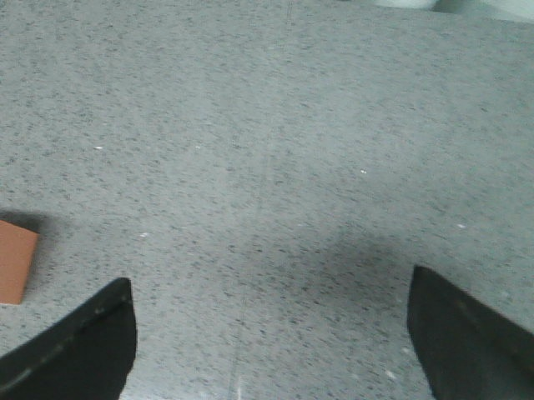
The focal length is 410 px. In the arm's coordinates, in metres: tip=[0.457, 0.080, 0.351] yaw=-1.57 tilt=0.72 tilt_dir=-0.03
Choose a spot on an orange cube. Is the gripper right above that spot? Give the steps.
Orange cube: pixel (17, 261)
Where the gripper would land: (266, 332)
Gap right in the image ~ -0.196 m
Gap up in the image ~ 0.056 m
Image right, in the arm's axes = (cos(yaw), sin(yaw)) = (cos(-1.57), sin(-1.57)) = (0.001, -1.000)
Image up, in the arm's axes = (-sin(yaw), cos(yaw)) = (1.000, 0.001)
Move = gap right * image right + gap up * image up = -0.196 * (0.001, -1.000) + 0.056 * (1.000, 0.001) = (0.056, 0.196) m
New position = tip + move = (0.457, 0.080) + (0.056, 0.196) = (0.513, 0.276) m
Distance to move = sqrt(0.056**2 + 0.196**2) = 0.204 m
Lined up (within 0.02 m)? 0.204 >= 0.02, so no
